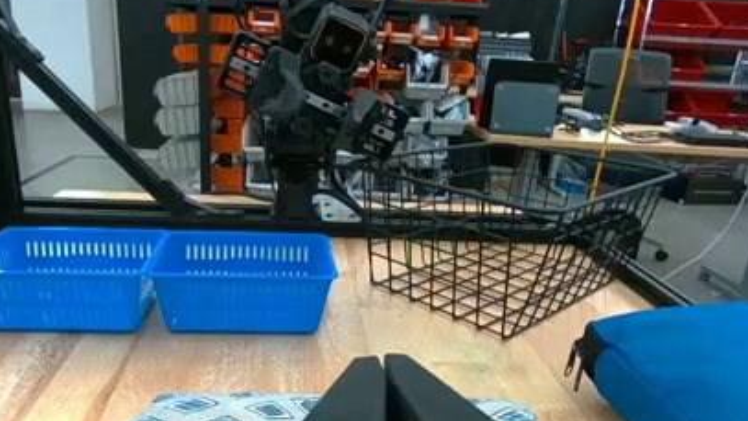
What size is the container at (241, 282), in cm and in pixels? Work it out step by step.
Real span ≈ 14.0 cm
Edge pixels: (155, 282), (331, 282)
Span in pixels = 331 − 155 = 176 px
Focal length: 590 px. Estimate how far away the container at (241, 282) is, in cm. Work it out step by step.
Depth = focal length × real span ÷ span in pixels = 590 × 14.0 ÷ 176 = 46.9 cm
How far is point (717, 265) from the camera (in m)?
3.219
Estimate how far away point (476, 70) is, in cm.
240.1
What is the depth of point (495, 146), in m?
2.265
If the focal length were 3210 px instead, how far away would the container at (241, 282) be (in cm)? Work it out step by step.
Depth = focal length × real span ÷ span in pixels = 3210 × 14.0 ÷ 176 = 255.3 cm
